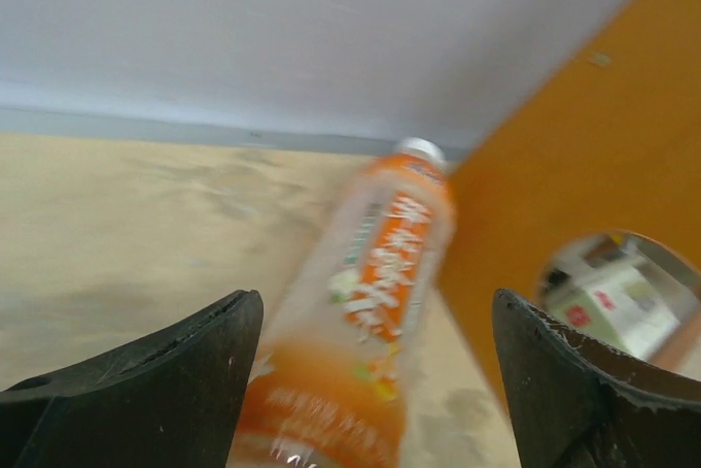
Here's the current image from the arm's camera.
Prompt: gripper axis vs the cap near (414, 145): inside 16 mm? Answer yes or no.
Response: No

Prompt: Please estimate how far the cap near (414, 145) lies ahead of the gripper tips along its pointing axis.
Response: ~5.0 in

